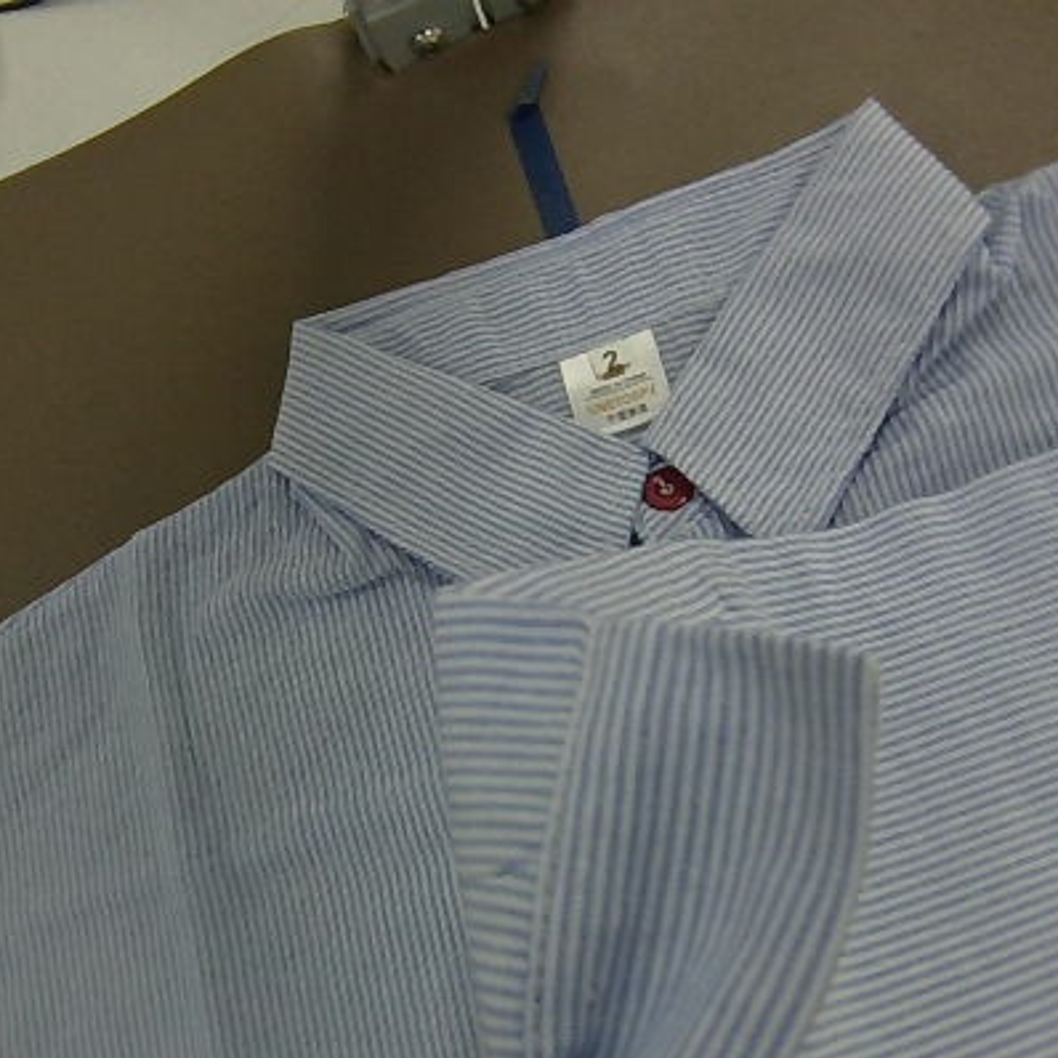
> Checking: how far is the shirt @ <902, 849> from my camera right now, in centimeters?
27.3 cm
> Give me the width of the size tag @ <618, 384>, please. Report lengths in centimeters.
2.5 cm
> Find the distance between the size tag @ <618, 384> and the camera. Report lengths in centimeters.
32.1 cm
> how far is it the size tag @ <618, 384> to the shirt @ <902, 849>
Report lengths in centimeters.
13.6 cm
